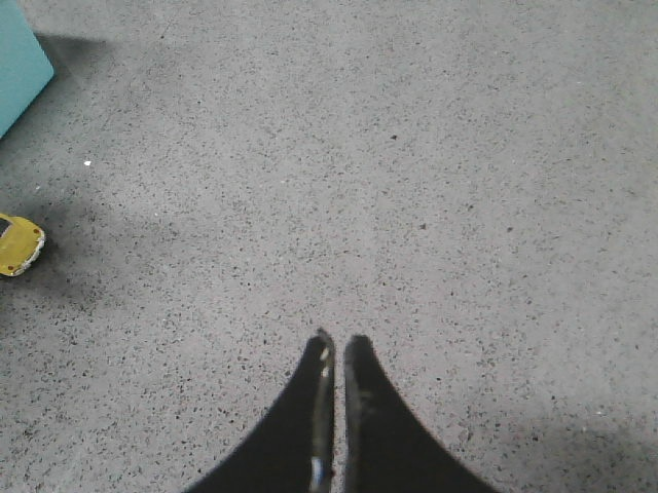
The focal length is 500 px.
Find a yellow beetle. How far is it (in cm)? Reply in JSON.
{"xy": [22, 236], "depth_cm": 38.2}
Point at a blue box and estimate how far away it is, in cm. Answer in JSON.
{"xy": [26, 69], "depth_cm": 48.1}
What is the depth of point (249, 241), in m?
0.38
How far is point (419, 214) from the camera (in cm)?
37.3
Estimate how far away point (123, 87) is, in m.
0.50
